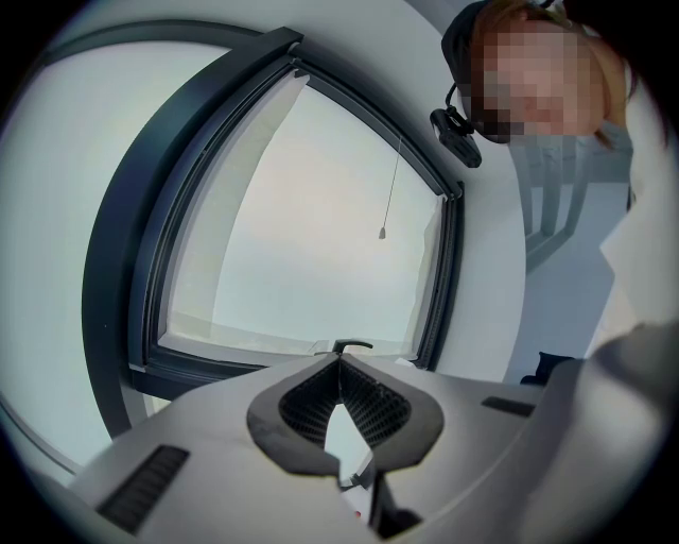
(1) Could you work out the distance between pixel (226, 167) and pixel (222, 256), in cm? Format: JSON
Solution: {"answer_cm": 18.6}
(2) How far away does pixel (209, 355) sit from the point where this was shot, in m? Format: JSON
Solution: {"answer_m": 0.229}
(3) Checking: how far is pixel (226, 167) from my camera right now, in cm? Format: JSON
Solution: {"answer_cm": 25.3}
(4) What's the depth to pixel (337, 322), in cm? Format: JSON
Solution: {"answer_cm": 41.1}
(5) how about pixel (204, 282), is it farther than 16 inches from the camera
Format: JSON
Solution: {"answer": false}
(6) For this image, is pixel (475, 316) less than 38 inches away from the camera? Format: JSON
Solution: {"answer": true}
